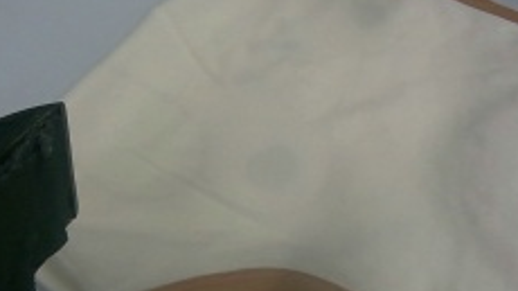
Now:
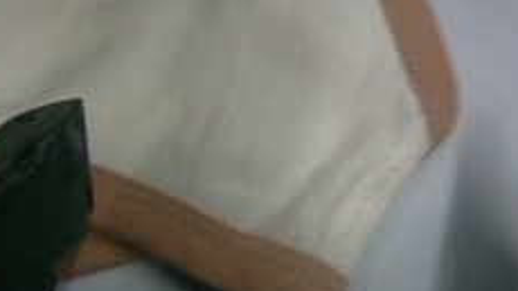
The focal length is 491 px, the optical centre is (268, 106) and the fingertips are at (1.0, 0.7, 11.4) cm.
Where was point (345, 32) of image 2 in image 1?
out of view
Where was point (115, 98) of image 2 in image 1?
[387, 263]
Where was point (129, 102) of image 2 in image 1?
[395, 270]
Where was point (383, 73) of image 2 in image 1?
out of view
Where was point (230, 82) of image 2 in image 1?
[462, 273]
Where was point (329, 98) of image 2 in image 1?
out of view
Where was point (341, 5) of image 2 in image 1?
out of view
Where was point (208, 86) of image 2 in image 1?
[447, 272]
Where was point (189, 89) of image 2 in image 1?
[435, 271]
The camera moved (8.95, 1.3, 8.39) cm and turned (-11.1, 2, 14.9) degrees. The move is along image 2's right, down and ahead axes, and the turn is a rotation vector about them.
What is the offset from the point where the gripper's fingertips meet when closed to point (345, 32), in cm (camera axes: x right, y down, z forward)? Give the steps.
Same point in image 1: out of view, so can't triangulate
Estimated depth ≈ 12.7 cm
Right of the camera = (x - centre x) · depth / focal length = (345 - 268) · 12.7 / 491 = 2.0 cm
Down from the camera = (y - centre y) · depth / focal length = (32 - 106) · 12.7 / 491 = -1.9 cm
Offset = (right, down, depth) - fingertips = (2.0, -1.9, 12.7) - (1.0, 0.7, 11.4) = (1.0, -2.6, 1.3) cm
Is that point where the fingertips would close? no
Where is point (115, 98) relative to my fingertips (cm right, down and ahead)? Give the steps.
Same point in image 1: (387, 263)
Lens distortion: small
Corrected for the turn = (387, 263) rotated by (11.1, -2, -14.9) degrees = (388, 132)
Shift in x = 388 - 115 = 273 px
Pixels from centre = 388 - 268 = 120 px
Depth = (focal length · move right - pixels from centre · move ahead) / shift = (491 · 8.95 - 120 · 8.39) / 273 = (4394.45 - 1006.8) / 273 = 3387.65 / 273 = 12.4 cm
Right of the camera = (x - centre x) · depth / focal length = (115 - 268) · 12.4 / 491 = -3.9 cm
Down from the camera = (y - centre y) · depth / focal length = (98 - 106) · 12.4 / 491 = -0.2 cm
Offset = (right, down, depth) - fingertips = (-3.9, -0.2, 12.4) - (1.0, 0.7, 11.4) = (-4.9, -0.9, 1.0) cm
Is that point where the fingertips would close? maybe
